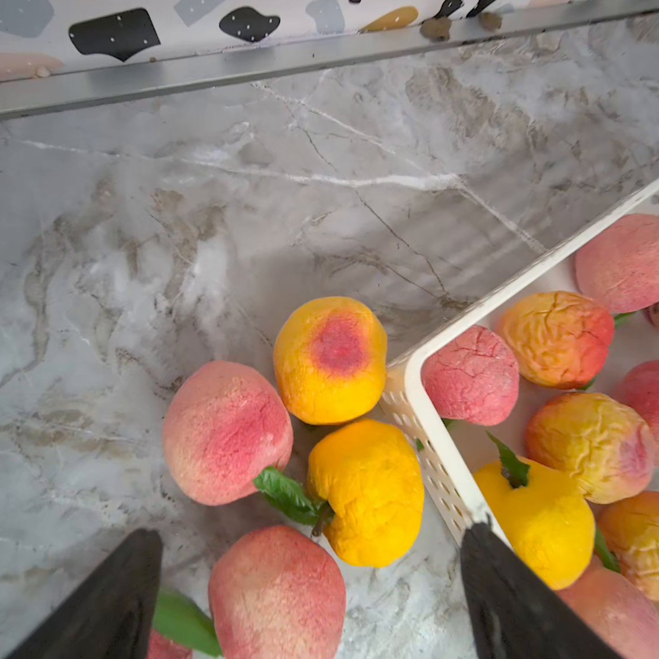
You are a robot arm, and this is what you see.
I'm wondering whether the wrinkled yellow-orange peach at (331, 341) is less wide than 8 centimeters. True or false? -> True.
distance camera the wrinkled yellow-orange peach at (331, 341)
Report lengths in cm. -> 20.9 centimeters or so.
